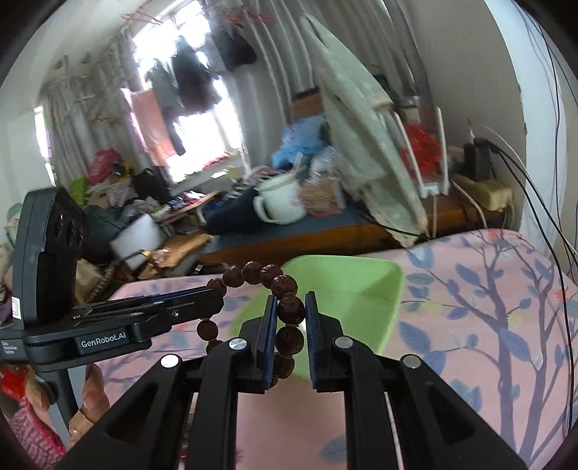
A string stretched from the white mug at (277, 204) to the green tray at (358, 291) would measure 23.6 centimetres.
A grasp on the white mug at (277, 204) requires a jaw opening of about 9.2 centimetres.
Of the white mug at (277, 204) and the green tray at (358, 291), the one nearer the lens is the green tray.
